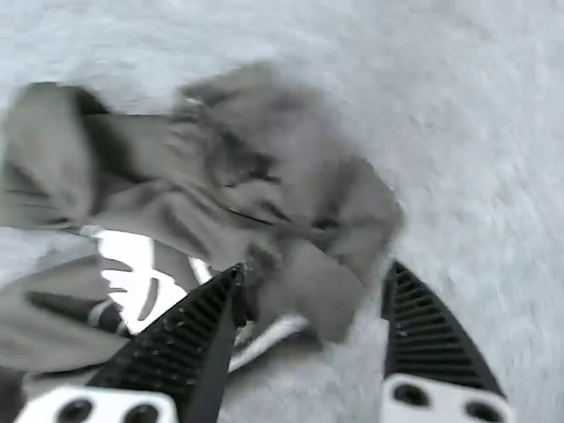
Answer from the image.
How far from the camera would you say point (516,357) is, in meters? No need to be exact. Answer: 0.27
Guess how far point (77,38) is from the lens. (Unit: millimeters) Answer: 230
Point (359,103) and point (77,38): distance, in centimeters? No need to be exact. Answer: 17
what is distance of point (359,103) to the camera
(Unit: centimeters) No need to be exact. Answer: 24
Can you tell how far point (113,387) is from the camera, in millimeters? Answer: 79
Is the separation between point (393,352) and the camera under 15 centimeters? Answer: Yes.
